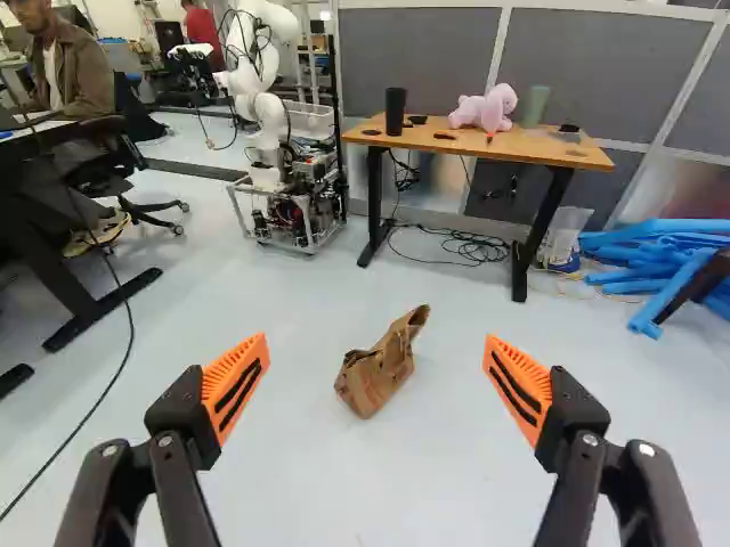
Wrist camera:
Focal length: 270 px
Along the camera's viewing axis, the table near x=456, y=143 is 1.099 metres out.
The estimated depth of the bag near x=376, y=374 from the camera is 0.871 metres.
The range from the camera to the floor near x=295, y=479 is 0.835 metres.
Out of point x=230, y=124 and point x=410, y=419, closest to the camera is point x=410, y=419.
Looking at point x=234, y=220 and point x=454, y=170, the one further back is point x=234, y=220.
